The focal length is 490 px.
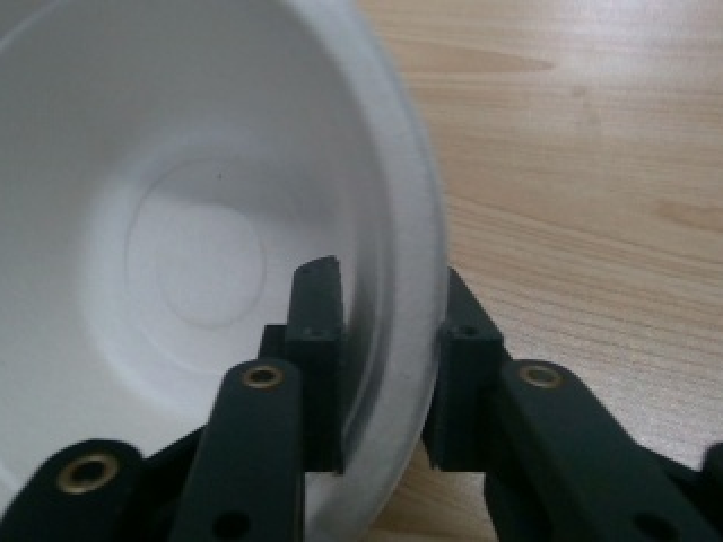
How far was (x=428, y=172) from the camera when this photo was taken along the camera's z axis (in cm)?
8.1

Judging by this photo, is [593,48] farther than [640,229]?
Yes

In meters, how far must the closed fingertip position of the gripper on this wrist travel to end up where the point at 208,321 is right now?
0.053

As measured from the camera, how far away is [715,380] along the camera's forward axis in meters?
0.120

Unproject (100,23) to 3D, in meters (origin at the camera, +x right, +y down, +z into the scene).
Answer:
(-0.064, -0.061, 0.116)

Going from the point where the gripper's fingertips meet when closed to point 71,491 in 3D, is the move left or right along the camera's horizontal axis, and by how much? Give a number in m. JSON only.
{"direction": "left", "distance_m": 0.033}

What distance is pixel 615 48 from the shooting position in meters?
0.173

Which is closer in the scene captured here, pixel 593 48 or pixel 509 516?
pixel 509 516

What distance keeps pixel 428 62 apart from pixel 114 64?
0.354 feet

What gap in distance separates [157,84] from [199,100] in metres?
0.013

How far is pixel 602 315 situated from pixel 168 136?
0.136 m

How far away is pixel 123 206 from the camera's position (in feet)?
0.518

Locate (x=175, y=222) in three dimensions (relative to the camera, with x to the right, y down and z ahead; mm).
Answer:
(-60, -16, 155)

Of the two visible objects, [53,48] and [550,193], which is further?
[550,193]

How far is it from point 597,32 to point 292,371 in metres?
0.173

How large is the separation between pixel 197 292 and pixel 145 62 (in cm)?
6.5

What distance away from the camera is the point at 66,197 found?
0.153 m

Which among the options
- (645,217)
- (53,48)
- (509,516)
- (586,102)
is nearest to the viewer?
(509,516)

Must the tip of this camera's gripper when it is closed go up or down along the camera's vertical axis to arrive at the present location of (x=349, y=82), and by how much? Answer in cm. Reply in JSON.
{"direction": "up", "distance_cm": 3.8}

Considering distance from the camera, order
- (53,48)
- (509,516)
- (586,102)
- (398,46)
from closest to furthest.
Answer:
(509,516), (53,48), (586,102), (398,46)

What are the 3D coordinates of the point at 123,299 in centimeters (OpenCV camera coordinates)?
(-7.5, 0.9, 14.9)

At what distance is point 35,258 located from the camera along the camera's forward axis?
5.73 inches

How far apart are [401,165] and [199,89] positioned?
0.261 ft

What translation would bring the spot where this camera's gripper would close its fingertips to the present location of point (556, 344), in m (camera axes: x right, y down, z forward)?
(0.048, 0.012, 0.016)

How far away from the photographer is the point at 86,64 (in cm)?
12.8

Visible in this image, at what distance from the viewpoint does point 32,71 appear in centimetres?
12.5

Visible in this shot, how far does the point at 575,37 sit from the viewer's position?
17.8 centimetres
